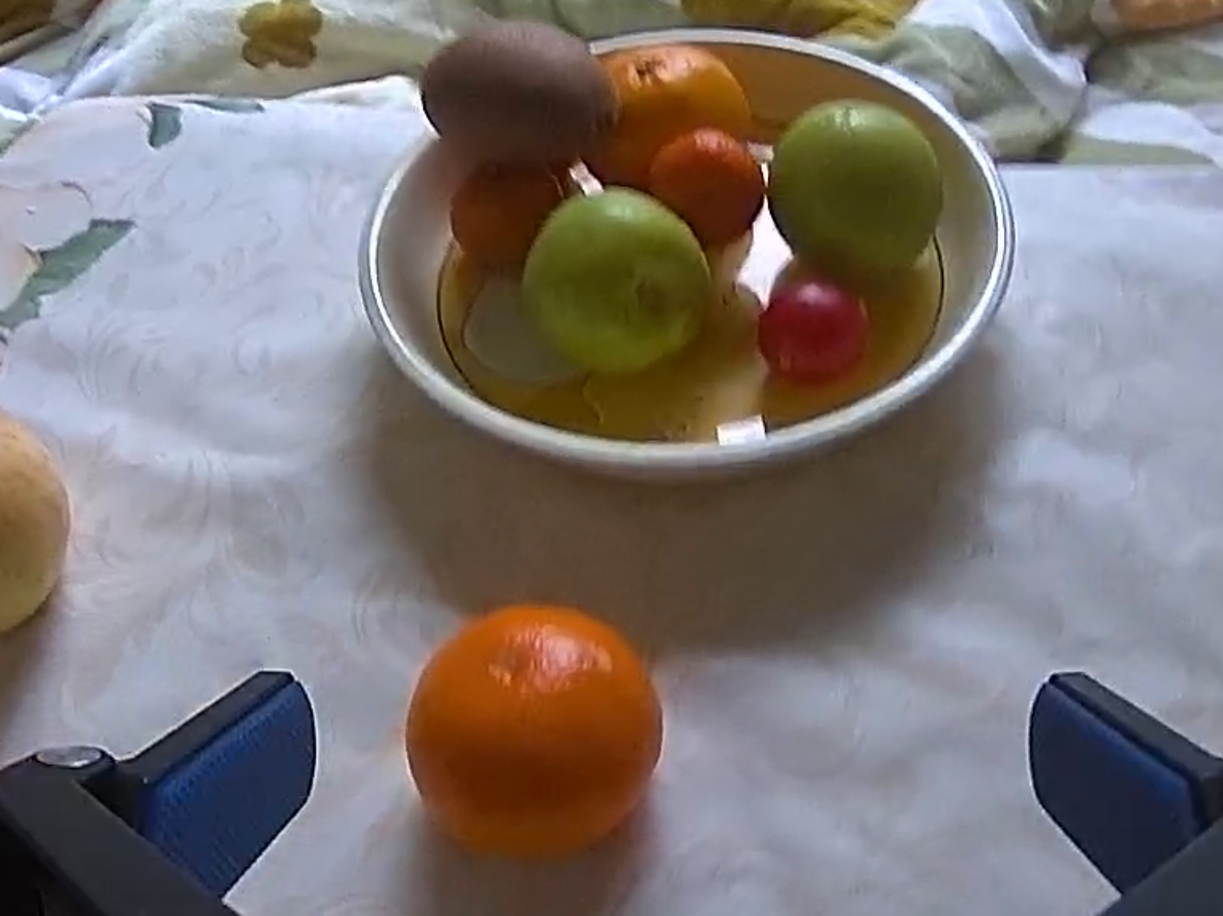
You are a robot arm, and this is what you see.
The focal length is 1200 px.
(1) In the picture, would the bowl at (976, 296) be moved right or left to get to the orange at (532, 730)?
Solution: left
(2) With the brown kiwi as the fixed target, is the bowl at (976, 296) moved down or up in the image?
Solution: up
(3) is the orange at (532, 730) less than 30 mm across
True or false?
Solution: false
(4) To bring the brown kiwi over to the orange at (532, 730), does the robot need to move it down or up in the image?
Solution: down
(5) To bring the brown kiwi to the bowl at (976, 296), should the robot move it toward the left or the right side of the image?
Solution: right
